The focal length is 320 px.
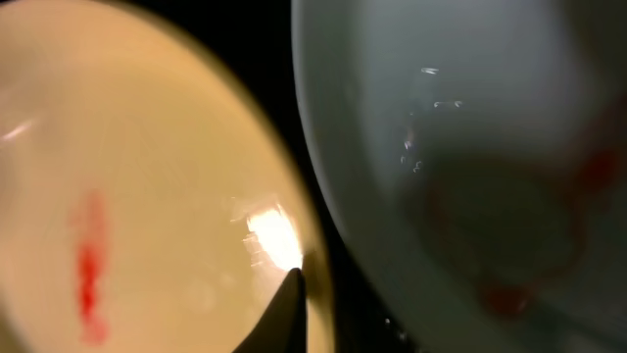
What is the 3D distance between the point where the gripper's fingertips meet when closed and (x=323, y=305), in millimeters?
10

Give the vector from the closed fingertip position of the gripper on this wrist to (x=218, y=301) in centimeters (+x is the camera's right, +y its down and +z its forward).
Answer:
(-3.0, 0.7, 1.0)

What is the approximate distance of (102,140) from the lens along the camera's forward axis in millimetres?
110

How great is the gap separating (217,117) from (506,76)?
7.3cm

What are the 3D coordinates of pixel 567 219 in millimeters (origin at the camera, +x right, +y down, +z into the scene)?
(56, 10, 69)

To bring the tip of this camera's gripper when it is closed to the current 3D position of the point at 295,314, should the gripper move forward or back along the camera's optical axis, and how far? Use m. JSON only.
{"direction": "back", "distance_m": 0.028}

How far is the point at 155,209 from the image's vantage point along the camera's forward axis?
0.106 m

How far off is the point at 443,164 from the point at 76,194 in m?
0.127

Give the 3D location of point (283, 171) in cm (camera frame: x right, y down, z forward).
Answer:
(-0.8, -0.1, 8.9)

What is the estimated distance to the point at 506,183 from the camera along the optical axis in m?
0.070

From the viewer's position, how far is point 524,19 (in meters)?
0.064

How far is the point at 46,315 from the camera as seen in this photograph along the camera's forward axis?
0.445 feet

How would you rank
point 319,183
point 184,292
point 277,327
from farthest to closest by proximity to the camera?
point 184,292 → point 319,183 → point 277,327

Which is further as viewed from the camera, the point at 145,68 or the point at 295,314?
the point at 145,68

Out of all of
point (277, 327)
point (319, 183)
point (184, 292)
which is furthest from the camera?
point (184, 292)

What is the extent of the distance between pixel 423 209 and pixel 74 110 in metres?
0.121

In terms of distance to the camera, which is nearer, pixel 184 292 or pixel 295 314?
pixel 295 314

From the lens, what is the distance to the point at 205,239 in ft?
0.335

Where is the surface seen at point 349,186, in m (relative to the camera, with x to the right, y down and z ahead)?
(0.010, 0.003, 0.081)

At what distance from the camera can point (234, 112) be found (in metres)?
0.091

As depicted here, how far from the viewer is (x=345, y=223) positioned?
0.083 metres

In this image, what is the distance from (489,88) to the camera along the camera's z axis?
6.8 centimetres

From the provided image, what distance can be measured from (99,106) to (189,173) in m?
0.042

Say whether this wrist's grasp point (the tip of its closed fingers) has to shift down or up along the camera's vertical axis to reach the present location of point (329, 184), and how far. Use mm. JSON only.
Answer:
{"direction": "up", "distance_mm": 32}

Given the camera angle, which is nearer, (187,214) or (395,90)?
(395,90)

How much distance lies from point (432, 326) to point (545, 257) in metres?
0.030
